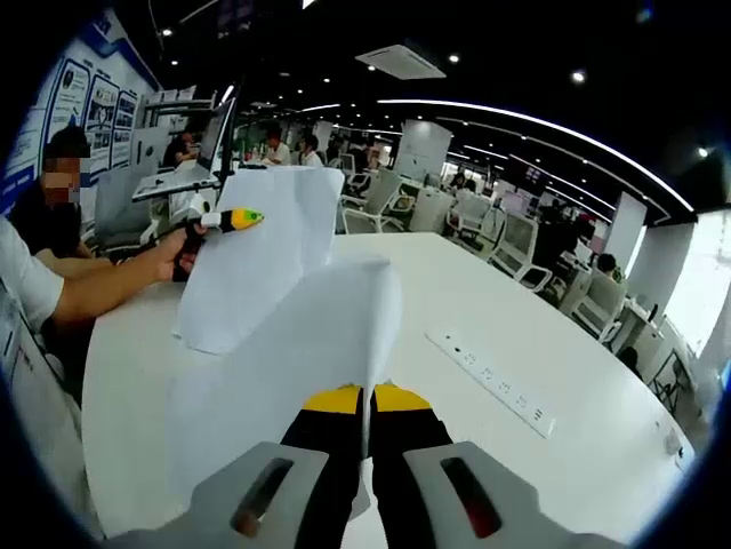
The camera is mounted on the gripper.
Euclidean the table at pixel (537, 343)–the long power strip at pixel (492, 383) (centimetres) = 24
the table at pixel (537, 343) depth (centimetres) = 46
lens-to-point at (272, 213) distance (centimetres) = 35
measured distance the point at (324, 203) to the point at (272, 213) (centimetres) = 9
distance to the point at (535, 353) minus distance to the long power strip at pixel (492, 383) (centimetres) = 9
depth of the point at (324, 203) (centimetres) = 37
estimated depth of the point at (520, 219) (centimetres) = 173
